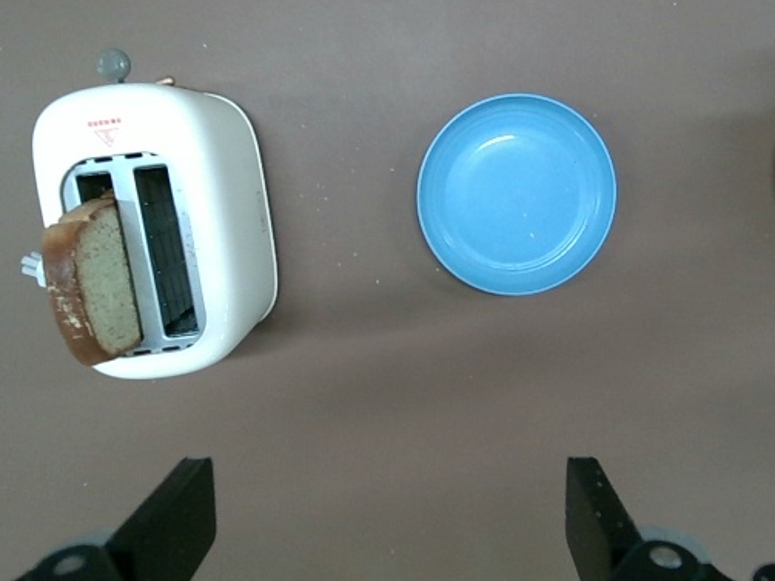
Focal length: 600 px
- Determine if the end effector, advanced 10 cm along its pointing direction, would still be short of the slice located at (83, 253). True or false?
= True
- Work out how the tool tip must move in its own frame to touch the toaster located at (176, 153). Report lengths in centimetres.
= left by 17.5 / up by 10.4 / forward by 27.8
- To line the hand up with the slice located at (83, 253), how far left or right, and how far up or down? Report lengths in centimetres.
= left by 21.5 / up by 3.6
